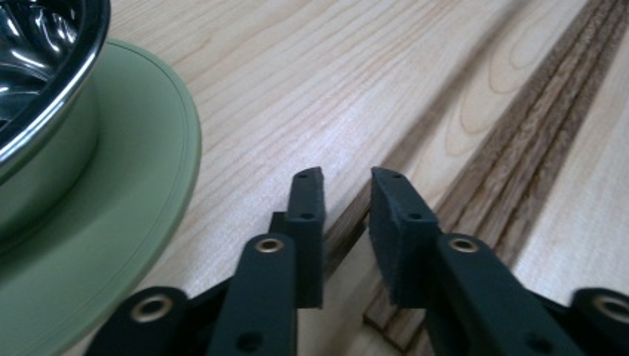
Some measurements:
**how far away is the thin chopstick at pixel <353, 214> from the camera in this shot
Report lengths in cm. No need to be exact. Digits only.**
11

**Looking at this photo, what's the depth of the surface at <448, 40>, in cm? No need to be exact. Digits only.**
16

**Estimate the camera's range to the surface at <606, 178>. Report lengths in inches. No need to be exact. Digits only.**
5

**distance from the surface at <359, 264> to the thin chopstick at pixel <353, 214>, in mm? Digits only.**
18

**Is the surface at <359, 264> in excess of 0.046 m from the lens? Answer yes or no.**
yes

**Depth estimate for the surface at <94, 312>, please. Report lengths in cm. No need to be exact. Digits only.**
9

